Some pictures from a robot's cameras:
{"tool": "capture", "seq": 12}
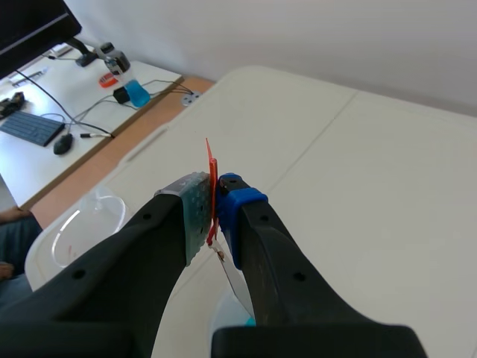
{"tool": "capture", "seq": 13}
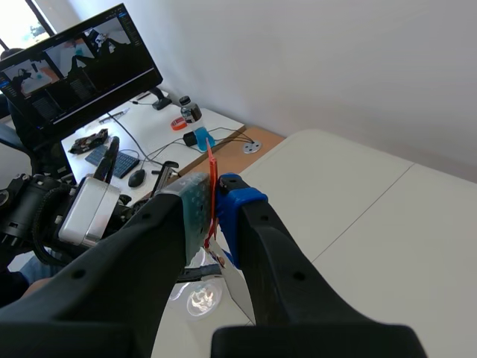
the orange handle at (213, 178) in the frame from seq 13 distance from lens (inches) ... 5.0
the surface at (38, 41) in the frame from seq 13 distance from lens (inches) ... 45.3
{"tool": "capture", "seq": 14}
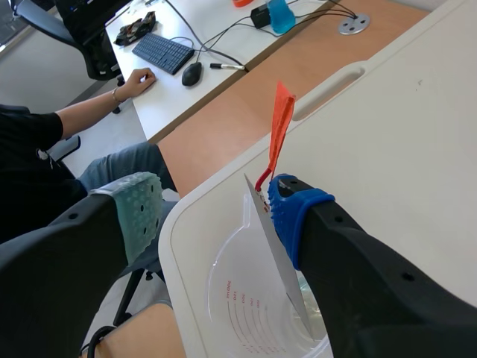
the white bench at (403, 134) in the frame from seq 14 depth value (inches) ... 11.0
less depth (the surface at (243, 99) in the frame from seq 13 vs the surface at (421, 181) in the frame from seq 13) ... surface at (421, 181) in the frame from seq 13
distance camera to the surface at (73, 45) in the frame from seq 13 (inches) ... 47.7
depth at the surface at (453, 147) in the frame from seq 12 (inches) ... 14.2
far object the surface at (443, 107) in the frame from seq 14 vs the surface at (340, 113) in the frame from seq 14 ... surface at (340, 113) in the frame from seq 14
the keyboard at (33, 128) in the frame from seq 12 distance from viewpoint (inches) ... 45.1
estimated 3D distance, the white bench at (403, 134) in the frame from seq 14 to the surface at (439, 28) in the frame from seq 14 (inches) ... 5.9
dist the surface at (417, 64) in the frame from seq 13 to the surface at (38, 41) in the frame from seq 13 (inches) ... 52.7
